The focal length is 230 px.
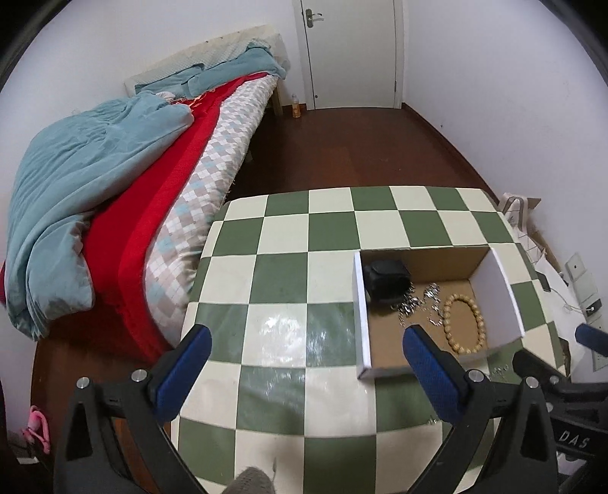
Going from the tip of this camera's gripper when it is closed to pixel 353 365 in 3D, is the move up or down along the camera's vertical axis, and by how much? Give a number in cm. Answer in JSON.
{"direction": "down", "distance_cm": 8.0}

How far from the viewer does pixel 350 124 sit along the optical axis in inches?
62.03

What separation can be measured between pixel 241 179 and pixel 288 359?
46.82 inches

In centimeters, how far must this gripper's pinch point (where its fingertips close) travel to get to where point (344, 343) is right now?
13.6

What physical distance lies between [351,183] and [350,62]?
4.468 feet

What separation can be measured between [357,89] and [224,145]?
1.776 meters

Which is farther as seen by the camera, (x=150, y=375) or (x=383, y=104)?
(x=383, y=104)

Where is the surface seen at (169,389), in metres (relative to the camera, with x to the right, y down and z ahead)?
(-0.048, 0.046, 0.062)

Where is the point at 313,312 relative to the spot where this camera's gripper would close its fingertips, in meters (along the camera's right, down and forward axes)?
(0.009, 0.030, 0.140)

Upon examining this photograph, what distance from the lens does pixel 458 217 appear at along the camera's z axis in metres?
0.336

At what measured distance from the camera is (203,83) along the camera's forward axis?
1.212 meters

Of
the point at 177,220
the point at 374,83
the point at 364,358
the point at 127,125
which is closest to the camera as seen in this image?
the point at 364,358

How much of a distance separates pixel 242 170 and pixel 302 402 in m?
1.334

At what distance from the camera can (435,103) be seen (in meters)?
1.219

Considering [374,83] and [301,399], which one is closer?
[301,399]

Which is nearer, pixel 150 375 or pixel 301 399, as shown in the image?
pixel 150 375

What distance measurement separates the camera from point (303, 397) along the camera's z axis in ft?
0.698

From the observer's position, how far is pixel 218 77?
1.210 m

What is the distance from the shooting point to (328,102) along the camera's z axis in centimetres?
179.5

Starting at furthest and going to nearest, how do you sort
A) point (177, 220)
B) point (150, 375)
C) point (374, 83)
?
point (374, 83)
point (177, 220)
point (150, 375)

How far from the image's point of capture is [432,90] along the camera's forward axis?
1.188 meters

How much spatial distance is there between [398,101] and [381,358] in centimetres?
233.6

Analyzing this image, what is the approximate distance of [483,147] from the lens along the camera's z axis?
0.868 m

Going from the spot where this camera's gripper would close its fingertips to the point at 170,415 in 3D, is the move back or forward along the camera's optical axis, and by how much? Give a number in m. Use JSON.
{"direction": "back", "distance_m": 0.072}

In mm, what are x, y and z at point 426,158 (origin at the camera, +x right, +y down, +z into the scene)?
(755, -624, 1224)

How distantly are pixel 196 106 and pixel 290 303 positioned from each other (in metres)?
1.270

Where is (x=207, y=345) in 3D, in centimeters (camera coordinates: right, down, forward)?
(-4.7, 4.2, 9.9)
